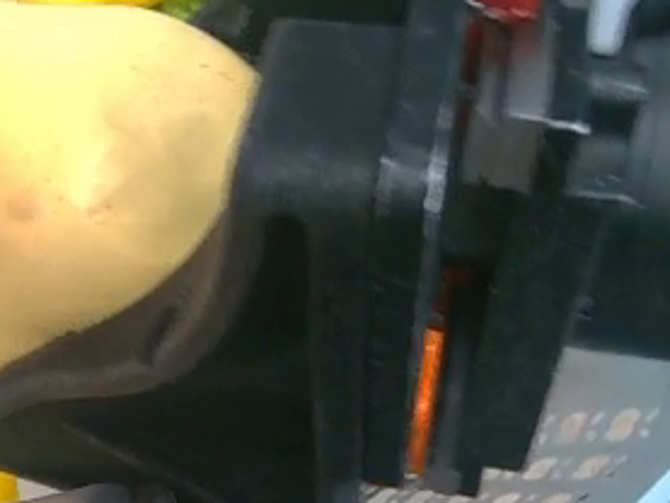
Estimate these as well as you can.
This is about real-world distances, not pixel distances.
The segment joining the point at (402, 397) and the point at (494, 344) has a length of three centimetres.
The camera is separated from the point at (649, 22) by twelve centimetres.
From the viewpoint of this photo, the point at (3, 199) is fourteen centimetres away.
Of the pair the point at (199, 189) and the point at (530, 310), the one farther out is the point at (199, 189).
